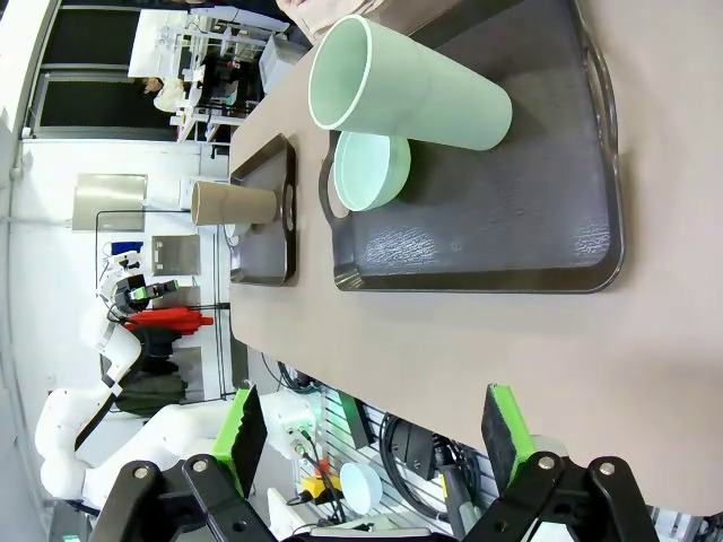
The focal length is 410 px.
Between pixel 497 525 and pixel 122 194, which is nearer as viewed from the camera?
pixel 497 525

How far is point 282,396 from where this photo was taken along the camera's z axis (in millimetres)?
1004

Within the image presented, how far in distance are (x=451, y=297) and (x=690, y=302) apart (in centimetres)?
23.7

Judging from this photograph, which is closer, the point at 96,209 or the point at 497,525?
the point at 497,525

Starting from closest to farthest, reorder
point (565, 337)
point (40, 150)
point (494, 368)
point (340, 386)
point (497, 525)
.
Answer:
point (497, 525) < point (565, 337) < point (494, 368) < point (340, 386) < point (40, 150)

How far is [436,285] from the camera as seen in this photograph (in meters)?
0.395

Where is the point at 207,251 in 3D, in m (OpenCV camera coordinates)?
(-1.699, -0.317, 4.138)

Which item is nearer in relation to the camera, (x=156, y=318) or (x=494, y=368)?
(x=494, y=368)

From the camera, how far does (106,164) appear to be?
3.452 meters

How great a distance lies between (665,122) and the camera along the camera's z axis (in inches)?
8.55

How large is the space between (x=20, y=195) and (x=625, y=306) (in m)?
4.660

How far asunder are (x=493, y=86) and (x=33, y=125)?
15.102 feet

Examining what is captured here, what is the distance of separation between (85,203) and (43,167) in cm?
64.7

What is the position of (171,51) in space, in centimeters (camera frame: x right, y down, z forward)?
(-149.2, -175.1, 253.3)

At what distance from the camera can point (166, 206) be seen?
383.1 cm

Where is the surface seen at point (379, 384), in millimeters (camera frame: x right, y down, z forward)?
(16, 135, 524)

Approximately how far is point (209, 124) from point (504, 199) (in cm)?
332.0

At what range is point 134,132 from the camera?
357.0 centimetres

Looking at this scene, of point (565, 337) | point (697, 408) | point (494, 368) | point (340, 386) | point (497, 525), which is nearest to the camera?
point (497, 525)

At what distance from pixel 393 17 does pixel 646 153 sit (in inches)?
14.94

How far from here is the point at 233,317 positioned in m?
1.099

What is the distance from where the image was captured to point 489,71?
34.3cm

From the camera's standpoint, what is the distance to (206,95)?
262.3cm
